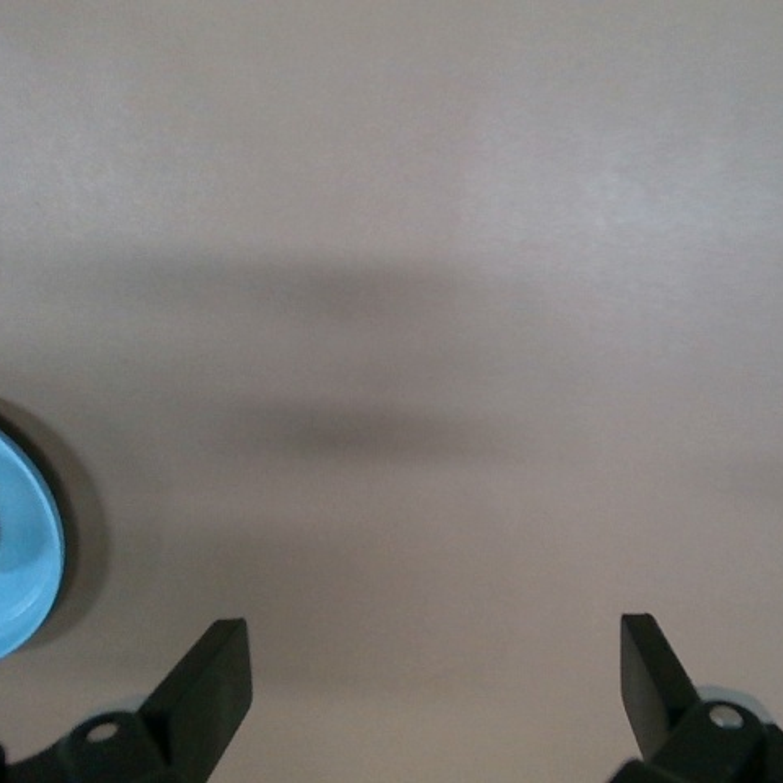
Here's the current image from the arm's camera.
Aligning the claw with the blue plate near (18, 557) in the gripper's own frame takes 12 in left and 3 in down.
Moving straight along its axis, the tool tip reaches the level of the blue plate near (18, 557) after 10 in.
